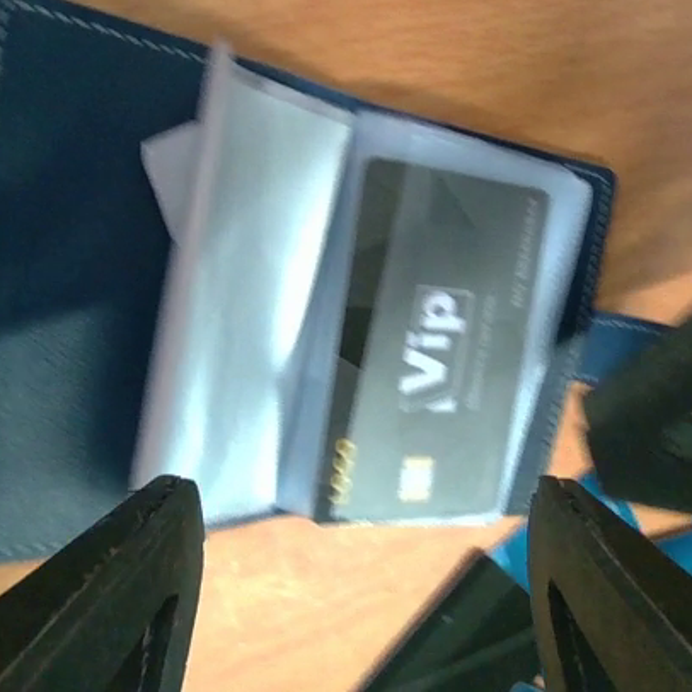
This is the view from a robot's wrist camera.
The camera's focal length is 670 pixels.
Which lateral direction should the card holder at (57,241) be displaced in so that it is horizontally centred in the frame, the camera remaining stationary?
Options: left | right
right
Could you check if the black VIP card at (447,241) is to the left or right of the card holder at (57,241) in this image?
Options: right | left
right
